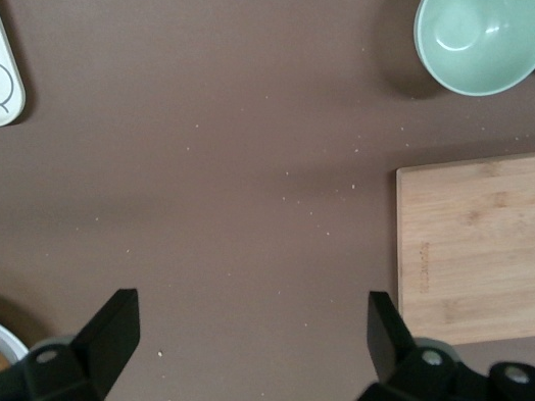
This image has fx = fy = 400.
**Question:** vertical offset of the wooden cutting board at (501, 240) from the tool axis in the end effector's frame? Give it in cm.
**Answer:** 6.4 centimeters down

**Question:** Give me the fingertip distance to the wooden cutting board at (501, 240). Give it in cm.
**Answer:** 37.6 centimeters

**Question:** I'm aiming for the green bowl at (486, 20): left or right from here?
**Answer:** Right

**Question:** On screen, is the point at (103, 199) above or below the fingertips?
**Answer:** Above

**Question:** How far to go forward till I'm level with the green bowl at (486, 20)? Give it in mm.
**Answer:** 218 millimeters

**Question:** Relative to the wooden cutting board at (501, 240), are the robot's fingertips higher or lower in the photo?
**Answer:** Lower

